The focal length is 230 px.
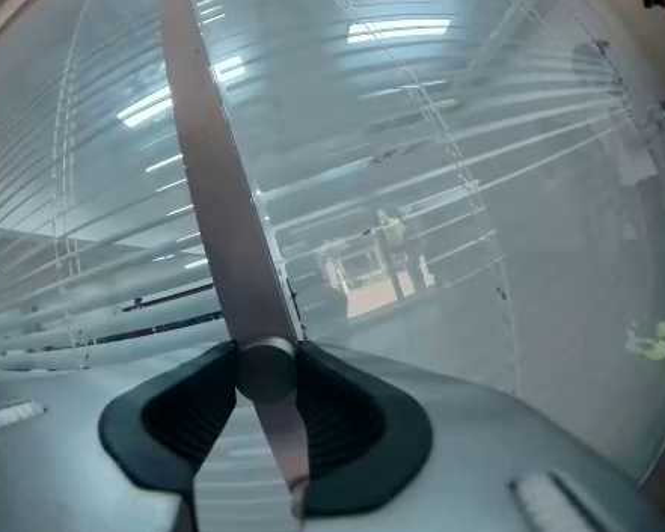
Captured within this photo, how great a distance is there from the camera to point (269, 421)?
4.14 inches

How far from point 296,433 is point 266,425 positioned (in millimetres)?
16

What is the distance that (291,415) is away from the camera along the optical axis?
0.106 meters

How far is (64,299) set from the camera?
0.125 metres

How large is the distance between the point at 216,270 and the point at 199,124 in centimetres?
7.9

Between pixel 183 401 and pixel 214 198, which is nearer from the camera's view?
pixel 183 401

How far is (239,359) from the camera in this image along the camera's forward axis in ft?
0.316

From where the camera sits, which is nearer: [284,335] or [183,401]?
[183,401]

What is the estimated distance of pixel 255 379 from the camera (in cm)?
10.1

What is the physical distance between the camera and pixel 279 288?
0.103m

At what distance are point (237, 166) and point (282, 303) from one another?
7.0 cm

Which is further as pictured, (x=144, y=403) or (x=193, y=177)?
(x=193, y=177)

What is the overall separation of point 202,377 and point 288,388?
0.151 feet

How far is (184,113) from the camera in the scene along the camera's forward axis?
0.294 feet

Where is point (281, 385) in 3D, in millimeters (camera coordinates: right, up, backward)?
(-22, -58, -103)

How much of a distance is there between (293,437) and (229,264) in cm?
9.7

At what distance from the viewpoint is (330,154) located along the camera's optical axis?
0.160 m

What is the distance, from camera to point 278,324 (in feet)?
0.341

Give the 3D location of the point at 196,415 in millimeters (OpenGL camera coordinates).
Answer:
(-44, -55, -65)

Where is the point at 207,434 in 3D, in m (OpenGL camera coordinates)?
(-0.044, -0.069, -0.072)

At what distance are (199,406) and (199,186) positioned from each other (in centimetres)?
9.7
